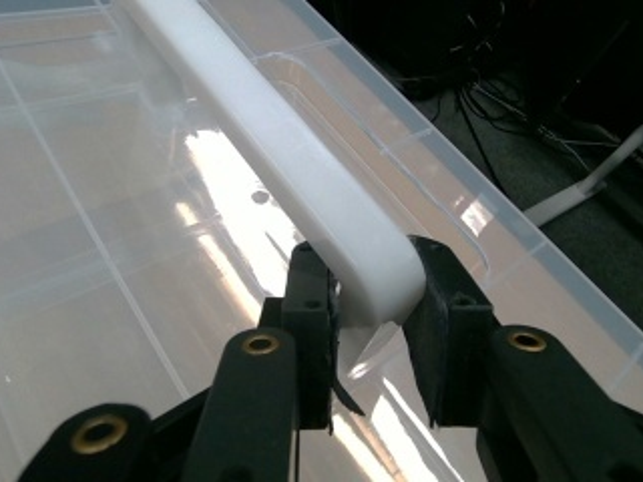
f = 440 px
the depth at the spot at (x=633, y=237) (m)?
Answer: Somewhere near 1.399m.
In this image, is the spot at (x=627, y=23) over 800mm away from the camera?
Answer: Yes.
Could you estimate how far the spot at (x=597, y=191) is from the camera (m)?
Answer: About 1.471m.
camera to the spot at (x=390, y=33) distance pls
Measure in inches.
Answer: 60.4in, roughly.
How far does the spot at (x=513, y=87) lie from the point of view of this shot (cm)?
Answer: The camera is 171.2cm from the spot at (x=513, y=87).
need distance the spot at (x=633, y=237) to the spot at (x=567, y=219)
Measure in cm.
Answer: ~24.6cm
